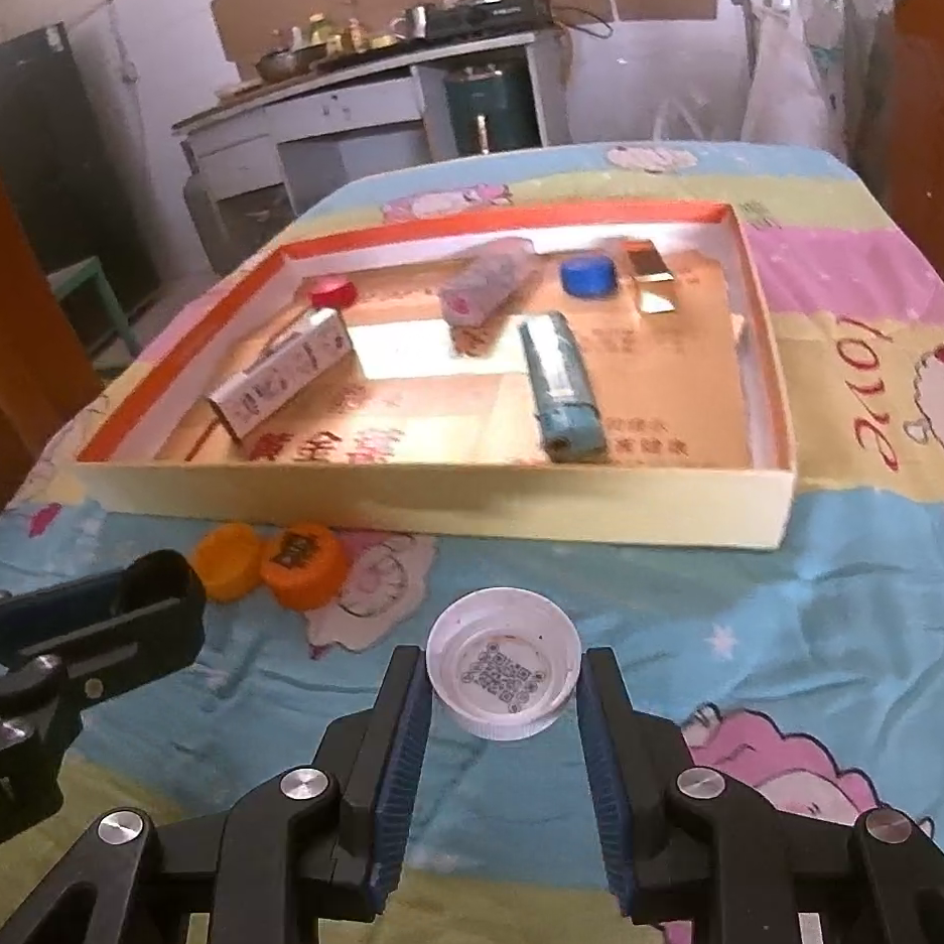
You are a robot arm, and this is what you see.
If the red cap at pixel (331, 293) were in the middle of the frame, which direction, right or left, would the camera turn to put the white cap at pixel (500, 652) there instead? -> right
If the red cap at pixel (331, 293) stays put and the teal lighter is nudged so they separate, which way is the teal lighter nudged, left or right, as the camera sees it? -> right
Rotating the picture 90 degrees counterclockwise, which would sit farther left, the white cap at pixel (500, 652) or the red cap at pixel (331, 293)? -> the red cap
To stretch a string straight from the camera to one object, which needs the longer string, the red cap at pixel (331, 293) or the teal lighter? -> the red cap
